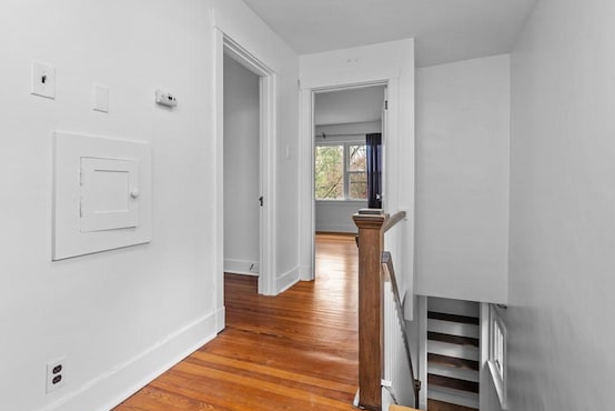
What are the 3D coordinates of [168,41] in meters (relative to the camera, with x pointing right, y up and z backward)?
(-0.76, 0.90, -1.79)

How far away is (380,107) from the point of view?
594 cm

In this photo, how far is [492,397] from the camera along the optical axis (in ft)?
14.0

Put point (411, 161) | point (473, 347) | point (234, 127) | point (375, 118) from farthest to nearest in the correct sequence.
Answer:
point (375, 118) → point (473, 347) → point (234, 127) → point (411, 161)

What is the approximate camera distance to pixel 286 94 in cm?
319

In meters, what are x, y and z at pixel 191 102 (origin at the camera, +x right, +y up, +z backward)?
(-0.69, 0.62, -1.97)

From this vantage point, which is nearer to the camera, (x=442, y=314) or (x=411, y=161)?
(x=411, y=161)

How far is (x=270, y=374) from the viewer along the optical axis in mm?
1790

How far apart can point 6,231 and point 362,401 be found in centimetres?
157

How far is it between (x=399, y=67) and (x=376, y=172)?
3945mm

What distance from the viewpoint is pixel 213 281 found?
2.18 meters

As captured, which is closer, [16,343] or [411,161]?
[16,343]

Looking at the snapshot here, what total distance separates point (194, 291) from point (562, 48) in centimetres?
280

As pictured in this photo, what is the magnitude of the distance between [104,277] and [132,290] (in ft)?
0.57

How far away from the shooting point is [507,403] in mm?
3494

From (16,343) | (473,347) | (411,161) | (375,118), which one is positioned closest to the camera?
(16,343)

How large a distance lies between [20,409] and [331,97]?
16.5ft

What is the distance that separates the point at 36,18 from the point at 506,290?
434 cm

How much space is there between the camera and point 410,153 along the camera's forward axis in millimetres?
3152

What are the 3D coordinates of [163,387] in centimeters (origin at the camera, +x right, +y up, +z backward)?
(-71, -90, -168)

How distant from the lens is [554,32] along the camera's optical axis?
87.4 inches

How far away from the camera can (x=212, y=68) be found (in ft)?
7.00

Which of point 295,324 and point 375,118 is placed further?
point 375,118
